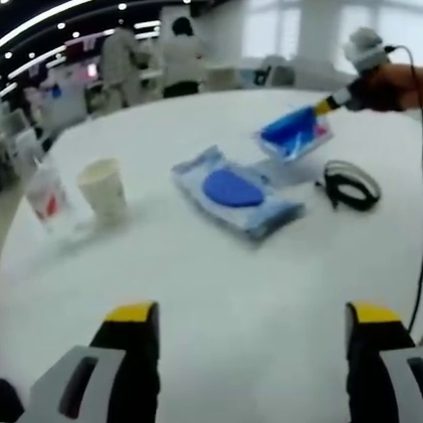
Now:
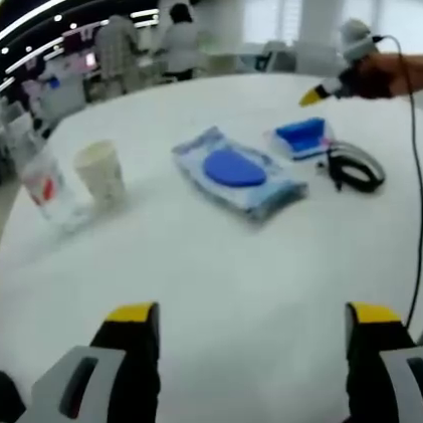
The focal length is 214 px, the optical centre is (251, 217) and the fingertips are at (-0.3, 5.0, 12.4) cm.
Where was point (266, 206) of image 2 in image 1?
[264, 227]
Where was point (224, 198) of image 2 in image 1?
[223, 219]
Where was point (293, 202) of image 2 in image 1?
[290, 222]
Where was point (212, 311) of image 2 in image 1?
[210, 325]
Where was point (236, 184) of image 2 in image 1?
[235, 204]
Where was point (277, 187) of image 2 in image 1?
[275, 207]
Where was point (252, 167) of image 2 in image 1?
[250, 187]
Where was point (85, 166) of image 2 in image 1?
[88, 184]
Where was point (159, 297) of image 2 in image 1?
[158, 298]
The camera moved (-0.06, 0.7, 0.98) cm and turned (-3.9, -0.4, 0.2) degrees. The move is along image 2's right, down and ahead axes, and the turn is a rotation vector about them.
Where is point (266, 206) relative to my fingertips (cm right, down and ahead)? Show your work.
Match in image 1: (264, 227)
Lens distortion: small
With the camera's turn undone = (264, 227) rotated by (3.9, 0.4, -0.2) degrees = (265, 212)
Parallax in y = 212 - 206 = 6 px, too small to triangulate
Depth ≈ 25.6 cm
Right of the camera = (x - centre x) * depth / focal length = (266 - 251) * 25.6 / 214 = 1.8 cm
Down from the camera = (y - centre y) * depth / focal length = (206 - 217) * 25.6 / 214 = -1.3 cm
From the fingertips = (right, down, depth) - fingertips = (1.8, -1.3, 25.6) - (-0.3, 5.0, 12.4) = (2.1, -6.3, 13.2) cm
Between the fingers? no
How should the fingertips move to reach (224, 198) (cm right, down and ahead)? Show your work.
Match in image 1: (223, 219)
Lens distortion: small
With the camera's turn undone = (223, 219) rotated by (3.9, 0.4, -0.2) degrees = (224, 205)
Parallax in y = 205 - 198 = 7 px, too small to triangulate
Depth ≈ 27.4 cm
Right of the camera = (x - centre x) * depth / focal length = (224 - 251) * 27.4 / 214 = -3.5 cm
Down from the camera = (y - centre y) * depth / focal length = (198 - 217) * 27.4 / 214 = -2.4 cm
From the fingertips = (right, down, depth) - fingertips = (-3.5, -2.4, 27.4) - (-0.3, 5.0, 12.4) = (-3.2, -7.4, 15.0) cm
Between the fingers? no
